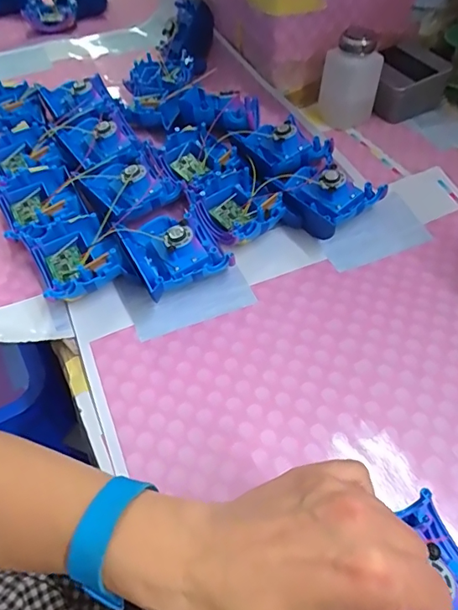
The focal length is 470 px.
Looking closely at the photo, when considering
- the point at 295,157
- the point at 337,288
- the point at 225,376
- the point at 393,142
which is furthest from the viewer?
the point at 393,142

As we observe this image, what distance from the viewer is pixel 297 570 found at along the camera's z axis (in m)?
0.188

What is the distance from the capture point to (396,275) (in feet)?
1.429

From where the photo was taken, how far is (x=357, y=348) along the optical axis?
1.268 feet

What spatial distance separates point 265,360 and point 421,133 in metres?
0.392

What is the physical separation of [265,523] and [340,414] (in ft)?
0.531

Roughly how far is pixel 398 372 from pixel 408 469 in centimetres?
7.8

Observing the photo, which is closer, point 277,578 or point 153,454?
point 277,578

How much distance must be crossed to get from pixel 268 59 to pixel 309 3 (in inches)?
2.81

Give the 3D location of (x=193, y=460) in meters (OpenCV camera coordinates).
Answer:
(-0.025, 0.111, 0.333)

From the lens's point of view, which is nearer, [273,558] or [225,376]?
[273,558]

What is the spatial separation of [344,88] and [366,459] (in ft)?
1.415

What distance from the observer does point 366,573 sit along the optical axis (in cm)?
18.1

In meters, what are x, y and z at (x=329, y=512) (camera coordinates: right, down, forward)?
(0.043, 0.088, 0.198)

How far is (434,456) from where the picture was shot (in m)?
0.330

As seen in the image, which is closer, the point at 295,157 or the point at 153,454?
the point at 153,454

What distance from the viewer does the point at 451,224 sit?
0.471 metres

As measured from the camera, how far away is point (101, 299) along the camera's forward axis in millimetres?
425

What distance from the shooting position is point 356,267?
44.4 cm

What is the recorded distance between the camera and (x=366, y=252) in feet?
1.486

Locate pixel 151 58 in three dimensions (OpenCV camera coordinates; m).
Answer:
(-0.107, -0.339, 0.641)

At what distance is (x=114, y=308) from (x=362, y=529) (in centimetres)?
28.7

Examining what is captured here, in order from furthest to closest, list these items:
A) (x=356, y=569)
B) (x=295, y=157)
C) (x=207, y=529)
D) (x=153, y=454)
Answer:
(x=295, y=157), (x=153, y=454), (x=207, y=529), (x=356, y=569)
